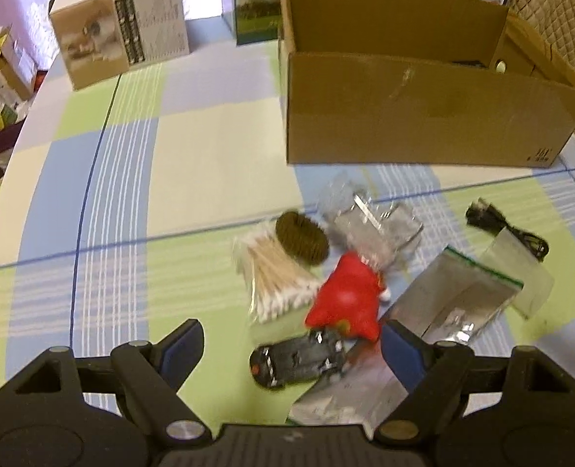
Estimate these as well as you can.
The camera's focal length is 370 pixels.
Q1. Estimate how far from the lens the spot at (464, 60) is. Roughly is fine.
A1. The spot at (464, 60) sits about 16 inches away.

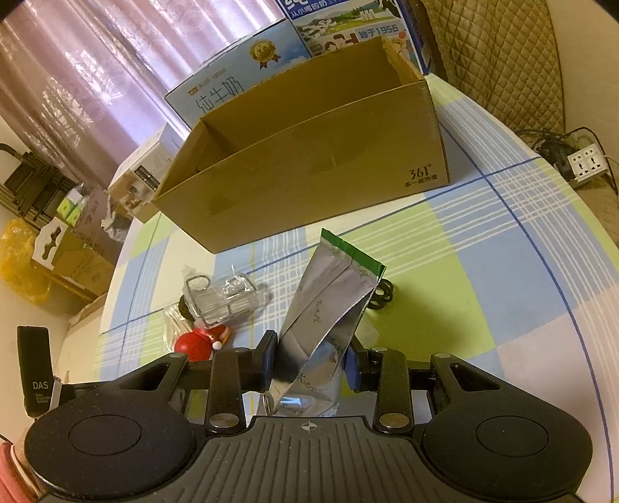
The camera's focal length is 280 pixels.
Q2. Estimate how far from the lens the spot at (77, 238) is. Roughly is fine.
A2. The spot at (77, 238) sits about 37 inches away.

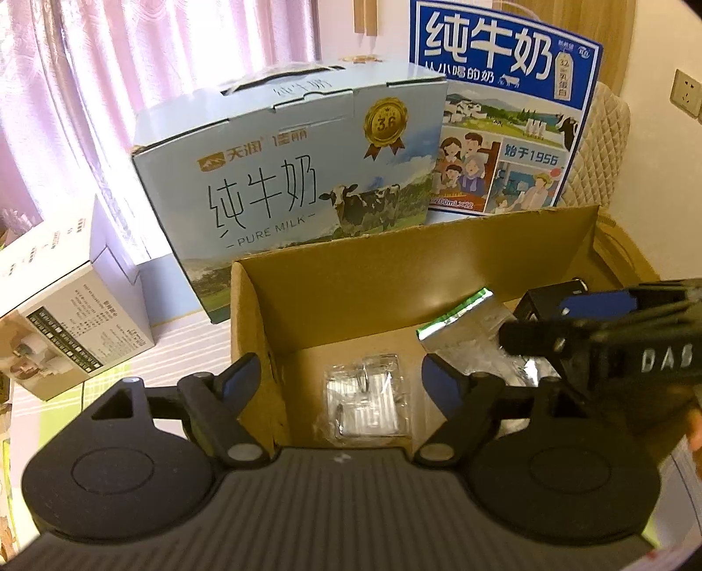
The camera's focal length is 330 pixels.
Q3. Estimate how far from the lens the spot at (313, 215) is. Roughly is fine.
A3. The spot at (313, 215) sits about 11 inches away.

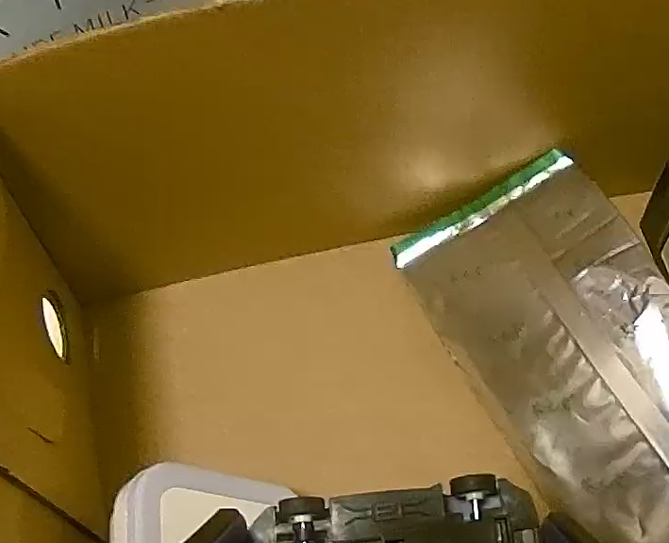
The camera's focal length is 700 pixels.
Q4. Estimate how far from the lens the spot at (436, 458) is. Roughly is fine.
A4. The spot at (436, 458) sits about 9 inches away.

